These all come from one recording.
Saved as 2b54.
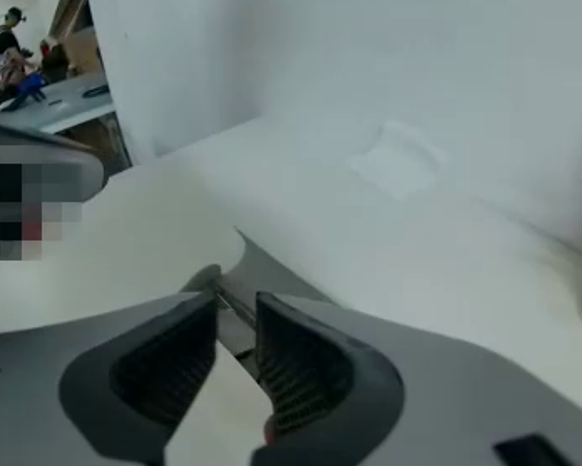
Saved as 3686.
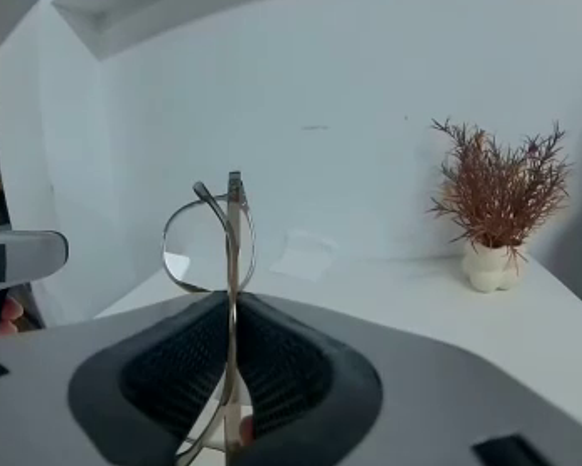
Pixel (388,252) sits 527 mm from the camera.
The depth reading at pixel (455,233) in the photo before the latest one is 296 mm.
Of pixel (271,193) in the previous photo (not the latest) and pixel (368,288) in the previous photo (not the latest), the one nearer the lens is pixel (368,288) in the previous photo (not the latest).
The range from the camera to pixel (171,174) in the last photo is 554 mm.
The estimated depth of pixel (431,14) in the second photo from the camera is 337 mm.
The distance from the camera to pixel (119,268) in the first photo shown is 236 mm.
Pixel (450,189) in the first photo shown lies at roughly 347 mm from the camera.
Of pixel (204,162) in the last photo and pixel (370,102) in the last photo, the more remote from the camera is pixel (204,162) in the last photo.
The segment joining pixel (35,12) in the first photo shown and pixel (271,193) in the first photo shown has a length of 5262 mm.
